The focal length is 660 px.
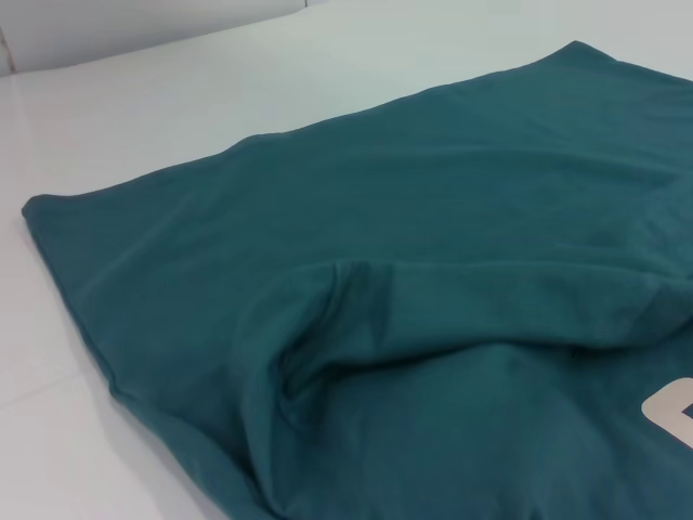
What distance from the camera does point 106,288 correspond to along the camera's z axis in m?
0.383

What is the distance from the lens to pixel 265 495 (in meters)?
0.247

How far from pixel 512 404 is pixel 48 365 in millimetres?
224

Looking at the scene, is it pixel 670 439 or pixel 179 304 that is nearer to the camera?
pixel 670 439

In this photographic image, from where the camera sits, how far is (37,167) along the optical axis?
54.6 cm

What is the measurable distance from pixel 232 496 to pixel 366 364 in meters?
0.087

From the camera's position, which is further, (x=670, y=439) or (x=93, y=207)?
(x=93, y=207)

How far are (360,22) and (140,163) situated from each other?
426 mm

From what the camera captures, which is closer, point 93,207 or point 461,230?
point 461,230

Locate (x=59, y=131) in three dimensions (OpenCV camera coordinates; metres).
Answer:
(-0.257, -0.122, 0.610)

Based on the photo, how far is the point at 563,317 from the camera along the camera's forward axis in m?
0.318

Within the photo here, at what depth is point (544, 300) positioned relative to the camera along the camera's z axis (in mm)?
327

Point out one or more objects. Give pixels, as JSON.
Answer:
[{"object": "shirt", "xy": [433, 270]}]

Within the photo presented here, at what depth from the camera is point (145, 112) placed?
2.082ft

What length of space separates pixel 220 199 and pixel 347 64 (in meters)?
0.302

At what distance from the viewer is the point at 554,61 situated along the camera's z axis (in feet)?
2.093

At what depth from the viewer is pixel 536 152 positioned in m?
0.481

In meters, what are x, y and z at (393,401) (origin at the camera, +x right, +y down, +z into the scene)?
(0.024, 0.059, 0.286)
